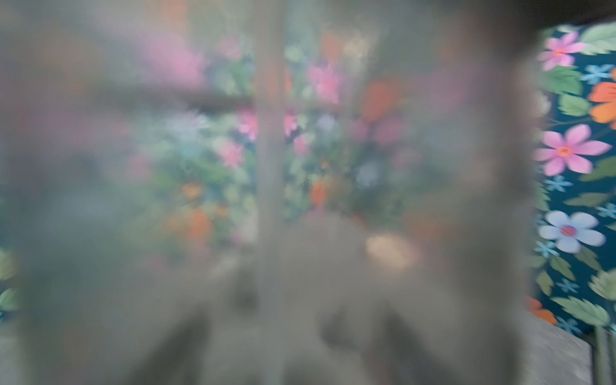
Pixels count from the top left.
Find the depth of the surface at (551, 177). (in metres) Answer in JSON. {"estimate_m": 0.480}
